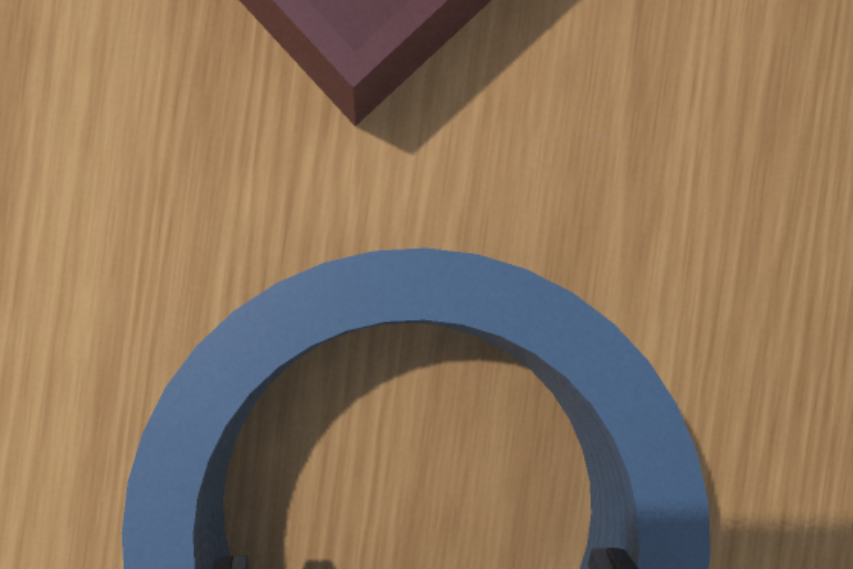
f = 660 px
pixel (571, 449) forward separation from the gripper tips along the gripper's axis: 3 cm
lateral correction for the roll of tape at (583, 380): right
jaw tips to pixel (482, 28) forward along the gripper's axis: 7 cm
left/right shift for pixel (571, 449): 3 cm right
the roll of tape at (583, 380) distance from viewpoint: 11 cm
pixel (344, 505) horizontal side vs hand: left
